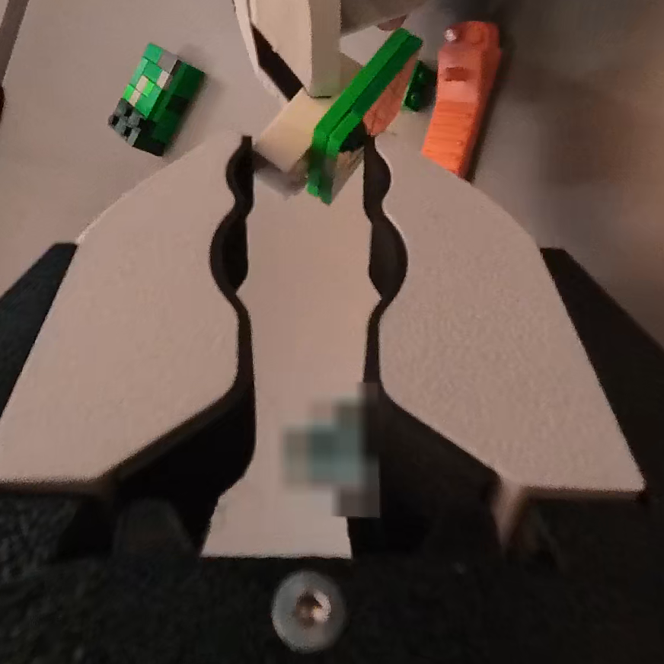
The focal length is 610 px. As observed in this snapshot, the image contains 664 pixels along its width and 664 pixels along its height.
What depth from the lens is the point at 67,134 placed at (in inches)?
14.17

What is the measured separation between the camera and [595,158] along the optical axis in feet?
0.53

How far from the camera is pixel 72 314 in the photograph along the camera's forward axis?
0.08 m

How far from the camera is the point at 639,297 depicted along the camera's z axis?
0.15m

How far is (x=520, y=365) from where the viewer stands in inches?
3.14

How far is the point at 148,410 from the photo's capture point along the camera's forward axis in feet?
0.24

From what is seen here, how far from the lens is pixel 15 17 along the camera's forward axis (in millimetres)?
451
